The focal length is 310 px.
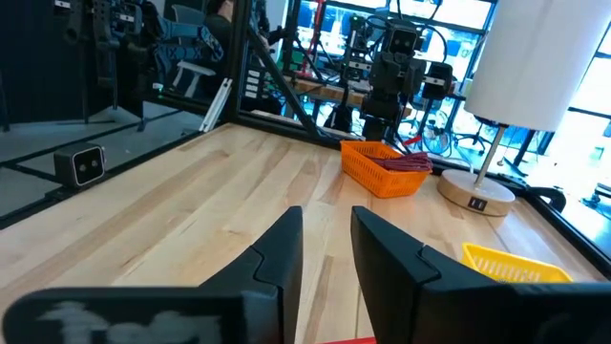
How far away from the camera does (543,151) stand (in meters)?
4.57

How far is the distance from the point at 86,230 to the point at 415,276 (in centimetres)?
37.4

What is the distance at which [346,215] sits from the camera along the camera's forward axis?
47.5cm

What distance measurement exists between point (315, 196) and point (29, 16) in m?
2.90

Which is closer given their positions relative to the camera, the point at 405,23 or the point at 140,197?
the point at 140,197

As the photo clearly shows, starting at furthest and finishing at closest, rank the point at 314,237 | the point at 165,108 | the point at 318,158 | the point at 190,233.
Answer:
the point at 165,108
the point at 318,158
the point at 314,237
the point at 190,233

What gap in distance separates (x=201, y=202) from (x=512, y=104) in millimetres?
518

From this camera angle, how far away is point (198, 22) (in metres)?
0.84

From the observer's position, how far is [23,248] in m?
0.29

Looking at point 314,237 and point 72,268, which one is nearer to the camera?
point 72,268

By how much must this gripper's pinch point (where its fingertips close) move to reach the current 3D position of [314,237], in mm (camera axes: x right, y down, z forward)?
(3, 66, 296)

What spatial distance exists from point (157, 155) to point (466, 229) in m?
0.54

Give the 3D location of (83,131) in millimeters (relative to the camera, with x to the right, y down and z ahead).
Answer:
(-1903, -353, 2654)

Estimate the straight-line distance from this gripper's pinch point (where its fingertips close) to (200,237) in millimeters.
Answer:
287

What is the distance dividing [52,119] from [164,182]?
9.449 feet

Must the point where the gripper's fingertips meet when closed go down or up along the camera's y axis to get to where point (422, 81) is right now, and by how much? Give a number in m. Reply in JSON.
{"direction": "up", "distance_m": 0.171}

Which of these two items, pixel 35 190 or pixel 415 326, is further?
pixel 35 190

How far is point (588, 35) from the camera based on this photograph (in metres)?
0.46

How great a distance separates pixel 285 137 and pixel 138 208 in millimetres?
432

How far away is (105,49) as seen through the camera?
0.80 meters

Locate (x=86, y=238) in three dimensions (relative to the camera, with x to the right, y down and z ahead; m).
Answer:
(-0.228, 0.069, 0.322)

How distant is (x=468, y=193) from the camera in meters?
0.58

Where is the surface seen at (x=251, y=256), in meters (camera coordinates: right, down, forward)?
(-0.012, 0.019, 0.071)

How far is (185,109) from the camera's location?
817 millimetres

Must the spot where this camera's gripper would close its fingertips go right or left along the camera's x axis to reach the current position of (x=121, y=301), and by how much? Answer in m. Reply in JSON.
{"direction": "left", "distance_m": 0.031}

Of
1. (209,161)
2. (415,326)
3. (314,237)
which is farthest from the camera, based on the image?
(209,161)

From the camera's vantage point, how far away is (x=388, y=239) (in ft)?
0.27
